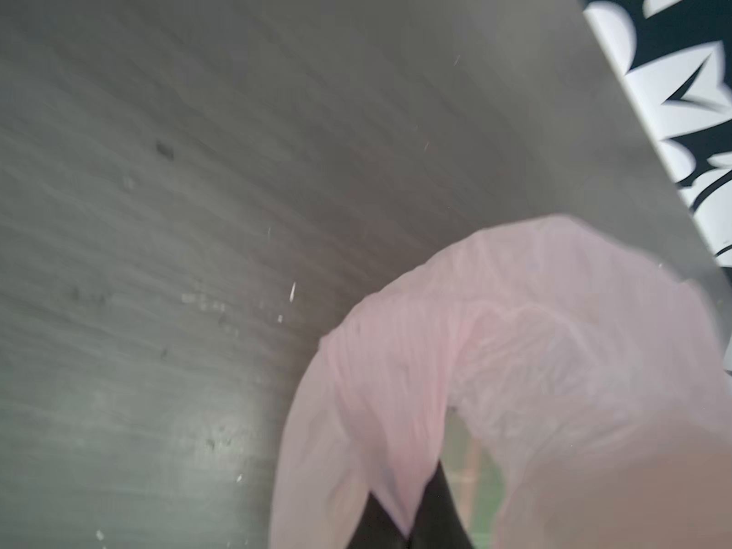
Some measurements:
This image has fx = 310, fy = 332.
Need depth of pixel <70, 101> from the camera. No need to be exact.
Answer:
16 centimetres
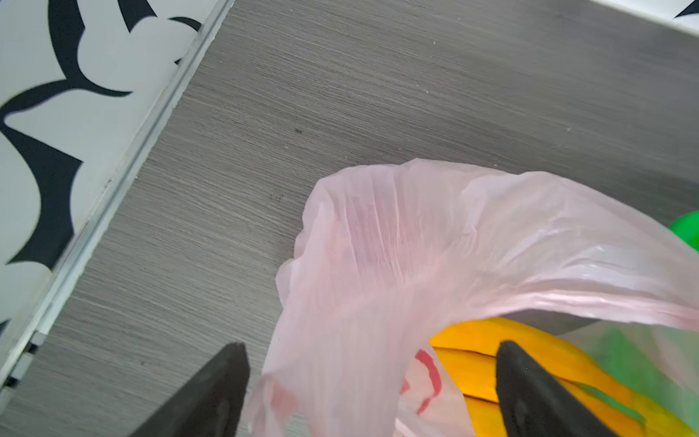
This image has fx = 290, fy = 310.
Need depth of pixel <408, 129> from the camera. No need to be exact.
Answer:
35 centimetres
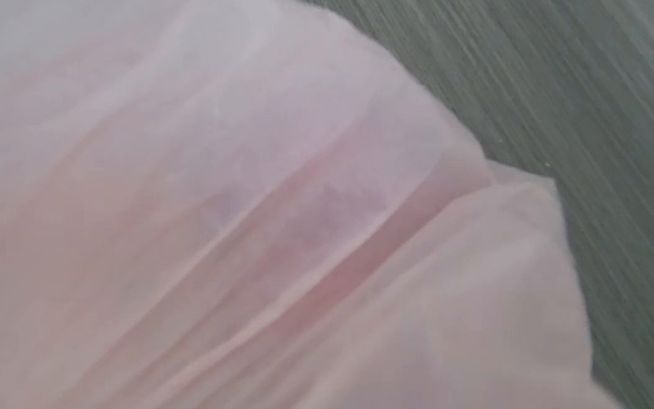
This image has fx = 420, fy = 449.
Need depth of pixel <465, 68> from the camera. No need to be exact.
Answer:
20 centimetres
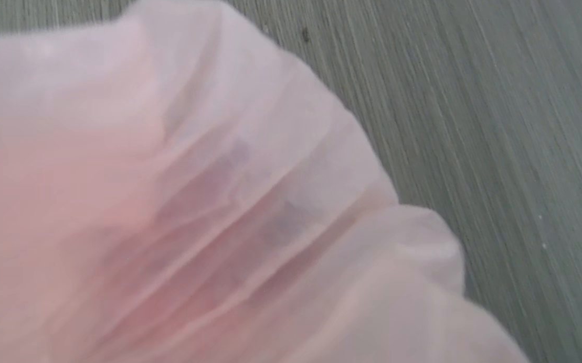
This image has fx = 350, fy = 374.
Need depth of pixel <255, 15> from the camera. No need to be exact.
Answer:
21 centimetres
